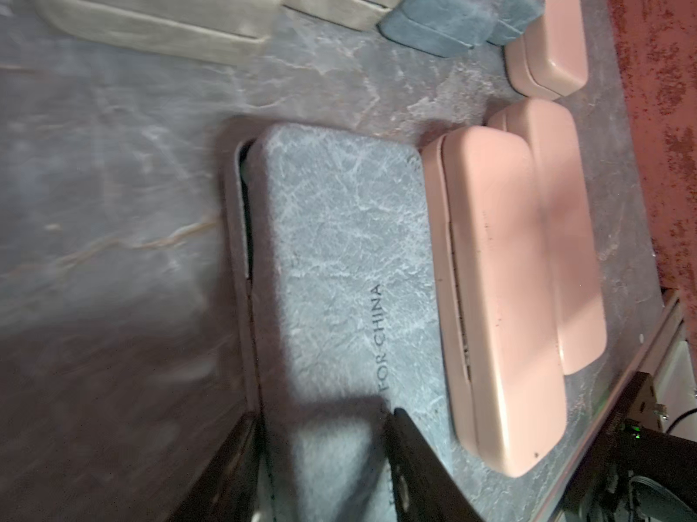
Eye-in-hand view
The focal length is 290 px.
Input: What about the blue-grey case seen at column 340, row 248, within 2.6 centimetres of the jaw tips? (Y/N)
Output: N
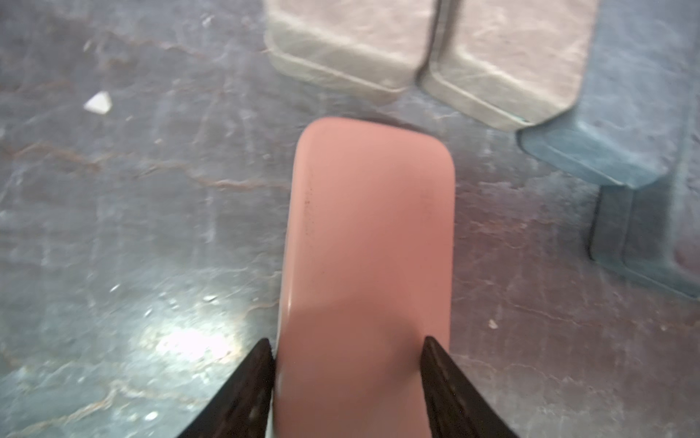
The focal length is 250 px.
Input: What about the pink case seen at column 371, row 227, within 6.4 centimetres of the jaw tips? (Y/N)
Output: Y
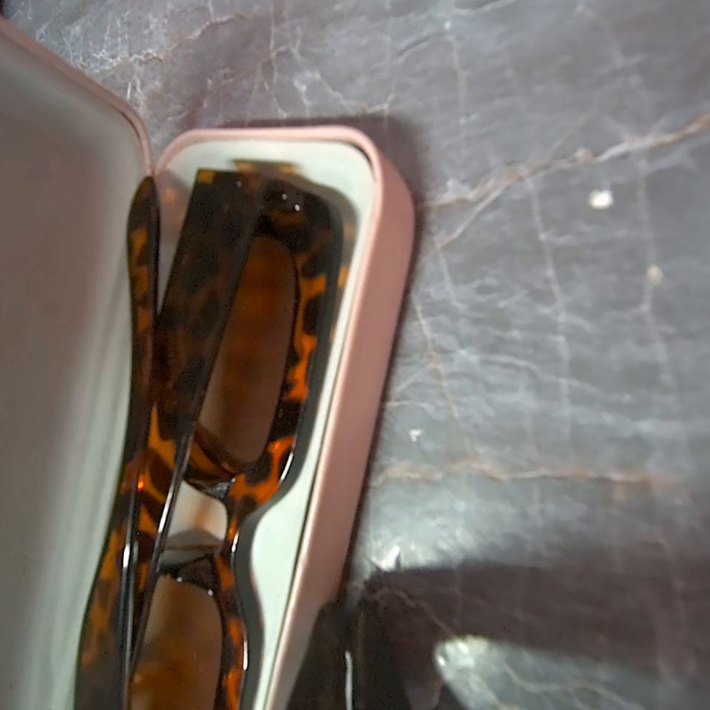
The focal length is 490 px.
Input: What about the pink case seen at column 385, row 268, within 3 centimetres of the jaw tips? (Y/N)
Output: N
